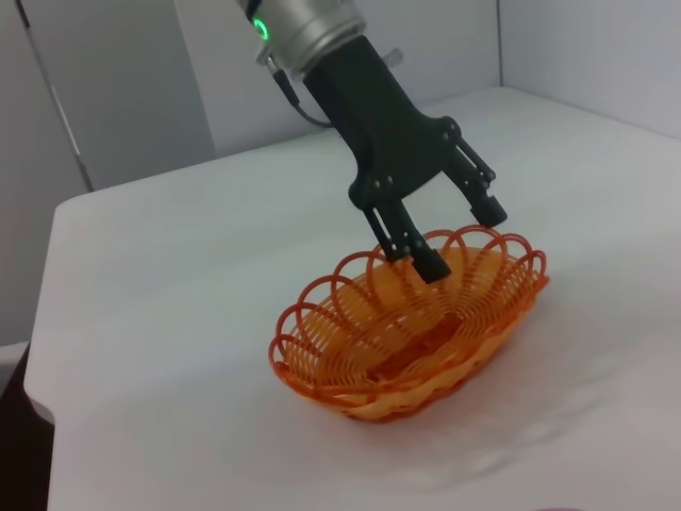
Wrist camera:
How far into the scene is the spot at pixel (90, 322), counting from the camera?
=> roughly 46.8 cm
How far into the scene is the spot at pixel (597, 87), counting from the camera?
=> roughly 68.3 cm
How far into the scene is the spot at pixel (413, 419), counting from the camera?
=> roughly 32.1 cm
